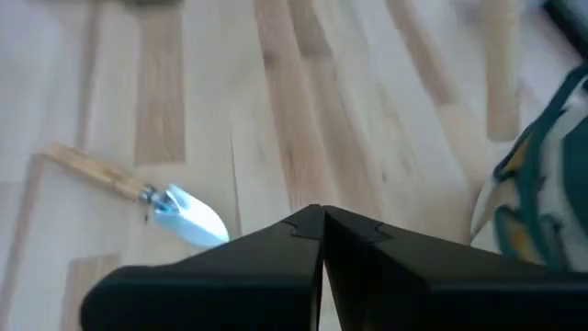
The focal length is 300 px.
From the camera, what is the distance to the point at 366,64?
13.59 inches

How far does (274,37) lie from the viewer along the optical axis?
35.1 cm

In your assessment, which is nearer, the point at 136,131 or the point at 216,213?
the point at 216,213

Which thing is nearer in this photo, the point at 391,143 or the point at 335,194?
the point at 335,194

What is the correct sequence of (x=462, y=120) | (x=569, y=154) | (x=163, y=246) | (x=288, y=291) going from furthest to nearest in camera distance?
1. (x=462, y=120)
2. (x=163, y=246)
3. (x=569, y=154)
4. (x=288, y=291)

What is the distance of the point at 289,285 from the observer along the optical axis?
3.3cm

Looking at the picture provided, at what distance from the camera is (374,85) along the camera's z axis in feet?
1.092

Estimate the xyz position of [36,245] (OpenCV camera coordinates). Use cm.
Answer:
(-20.0, 6.1, 22.9)

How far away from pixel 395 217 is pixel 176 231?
188 millimetres

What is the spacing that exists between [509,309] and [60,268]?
11.17 inches

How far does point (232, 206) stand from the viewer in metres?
0.258

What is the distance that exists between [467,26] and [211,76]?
337 millimetres

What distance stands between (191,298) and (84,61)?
14.53 inches

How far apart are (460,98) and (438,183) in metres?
0.116

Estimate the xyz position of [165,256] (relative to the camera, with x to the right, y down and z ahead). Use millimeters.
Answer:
(-102, 70, 235)

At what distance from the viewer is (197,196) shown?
0.848 feet

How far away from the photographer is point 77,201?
0.810 ft

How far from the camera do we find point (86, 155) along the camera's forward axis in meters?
0.244

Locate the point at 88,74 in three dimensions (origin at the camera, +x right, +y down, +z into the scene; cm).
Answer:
(-21.1, -9.5, 30.4)

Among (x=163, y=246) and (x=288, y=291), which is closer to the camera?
(x=288, y=291)

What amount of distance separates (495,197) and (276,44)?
0.269m

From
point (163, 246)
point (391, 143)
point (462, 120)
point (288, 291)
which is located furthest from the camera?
point (462, 120)

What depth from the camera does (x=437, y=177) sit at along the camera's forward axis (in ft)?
0.946
